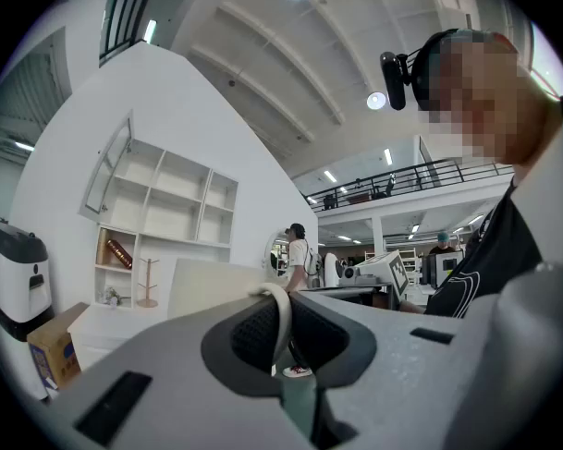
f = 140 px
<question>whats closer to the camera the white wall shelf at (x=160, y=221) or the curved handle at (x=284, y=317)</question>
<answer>the curved handle</answer>
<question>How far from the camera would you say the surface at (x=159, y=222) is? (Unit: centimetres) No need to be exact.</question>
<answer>~91cm</answer>
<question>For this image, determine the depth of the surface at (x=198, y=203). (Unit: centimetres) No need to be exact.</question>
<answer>~101cm</answer>
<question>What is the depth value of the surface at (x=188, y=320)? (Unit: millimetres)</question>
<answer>~59mm</answer>
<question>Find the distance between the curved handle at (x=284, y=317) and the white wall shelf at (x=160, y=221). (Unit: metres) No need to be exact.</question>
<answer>~1.29m</answer>
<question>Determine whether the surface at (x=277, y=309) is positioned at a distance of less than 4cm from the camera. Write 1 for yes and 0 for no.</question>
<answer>0</answer>
